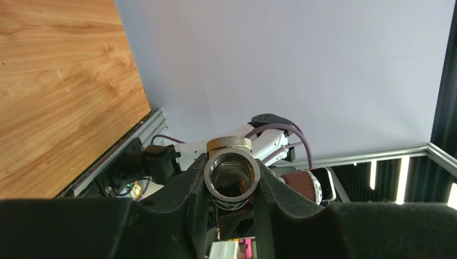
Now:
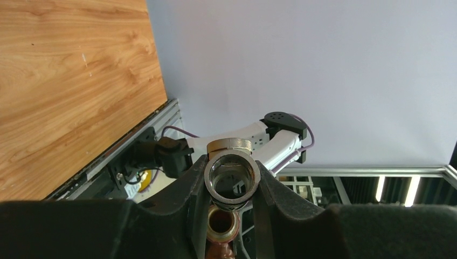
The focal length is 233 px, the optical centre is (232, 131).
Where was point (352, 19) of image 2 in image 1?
[321, 13]
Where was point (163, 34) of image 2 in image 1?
[139, 45]
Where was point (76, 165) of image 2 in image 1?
[61, 183]
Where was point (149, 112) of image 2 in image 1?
[133, 123]
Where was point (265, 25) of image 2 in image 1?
[240, 27]
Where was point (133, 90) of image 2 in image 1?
[114, 103]
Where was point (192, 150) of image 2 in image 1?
[179, 154]
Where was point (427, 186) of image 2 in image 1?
[417, 165]
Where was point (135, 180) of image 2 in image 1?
[125, 191]
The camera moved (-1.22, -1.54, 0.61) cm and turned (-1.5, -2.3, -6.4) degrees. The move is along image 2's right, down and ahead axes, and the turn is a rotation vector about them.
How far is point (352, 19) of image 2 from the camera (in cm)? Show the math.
Same point in image 1: (321, 13)
Lens distortion: small
Without the rotation = (321, 13) rotated by (1.5, 2.3, 6.4) degrees = (347, 15)
Disparity in x = 347 - 352 = -5 px, too small to triangulate
Depth ≈ 64.3 cm
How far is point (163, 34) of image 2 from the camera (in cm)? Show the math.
Same point in image 1: (139, 45)
Lens distortion: small
Without the rotation = (139, 45) rotated by (1.5, 2.3, 6.4) degrees = (159, 30)
Disparity in x = 159 - 163 = -4 px, too small to triangulate
Depth ≈ 73.8 cm
